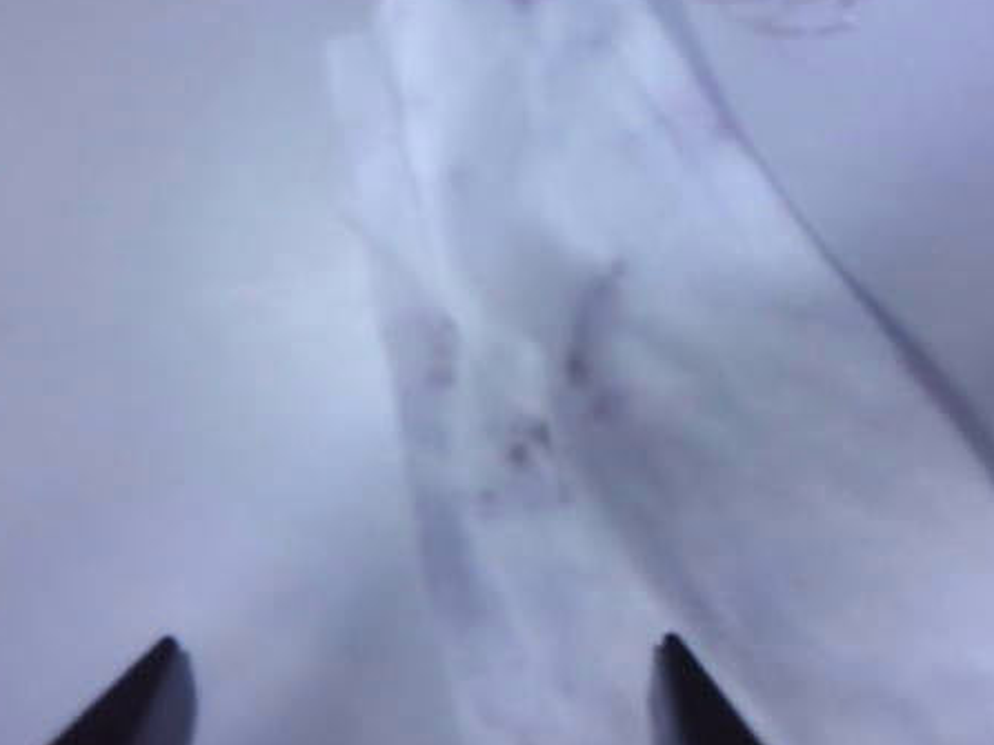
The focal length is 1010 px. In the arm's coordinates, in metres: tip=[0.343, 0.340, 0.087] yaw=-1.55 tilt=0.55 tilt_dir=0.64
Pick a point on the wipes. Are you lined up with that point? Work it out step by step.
Wipes: pixel (619, 390)
Going straight down, the gripper lands at: (603, 454)
Offset right in the image ≈ 0.002 m
Offset up in the image ≈ 0.010 m
Image right, in the arm's axes = (cos(yaw), sin(yaw)) = (cos(-1.55), sin(-1.55)) = (0.021, -1.000)
Image up, in the arm's axes = (-sin(yaw), cos(yaw)) = (1.000, 0.021)
Move = offset right × image right + offset up × image up = 0.002 × (0.021, -1.000) + 0.010 × (1.000, 0.021) = (0.010, -0.002) m
Goal = tip + move = (0.343, 0.340) + (0.010, -0.002) = (0.353, 0.338) m
Distance to move = √(0.010² + (-0.002)²) = 0.010 m
Lined up (within 0.02 m)? 0.010 < 0.02, so yes
